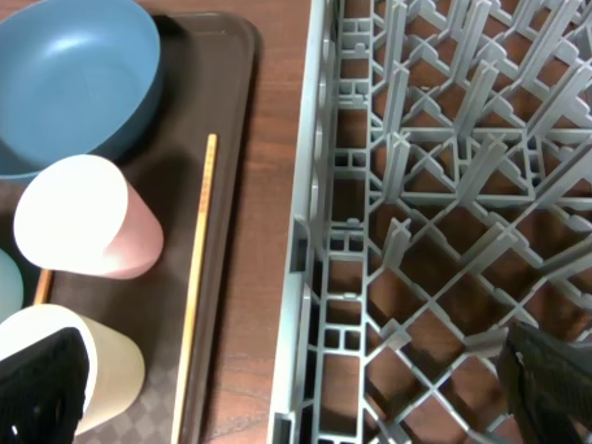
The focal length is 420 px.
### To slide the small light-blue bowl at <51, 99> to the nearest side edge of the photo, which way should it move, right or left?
left

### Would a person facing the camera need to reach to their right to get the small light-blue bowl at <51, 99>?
yes

